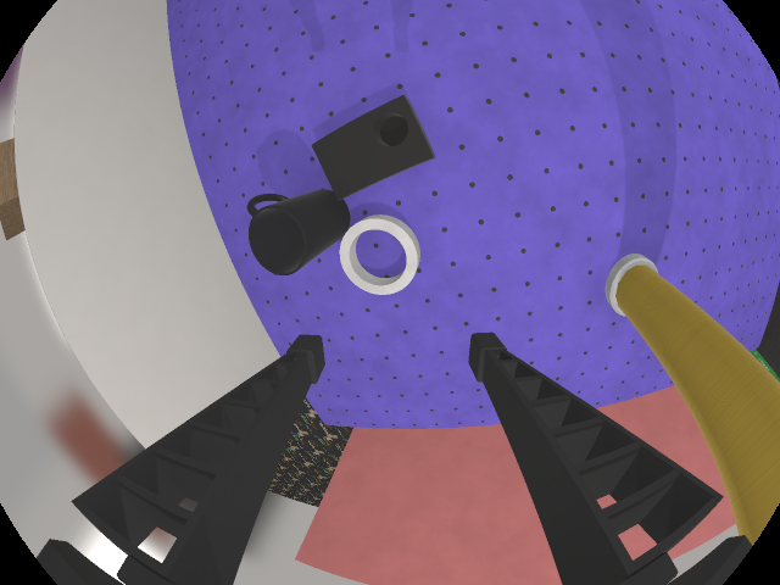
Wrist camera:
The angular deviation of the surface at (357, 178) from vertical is 90 deg.
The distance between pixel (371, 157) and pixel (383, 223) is 0.080 m.
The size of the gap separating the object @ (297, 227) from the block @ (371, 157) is 0.006 m.
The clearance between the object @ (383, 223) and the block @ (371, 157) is 0.035 m.
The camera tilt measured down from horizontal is 59 deg.
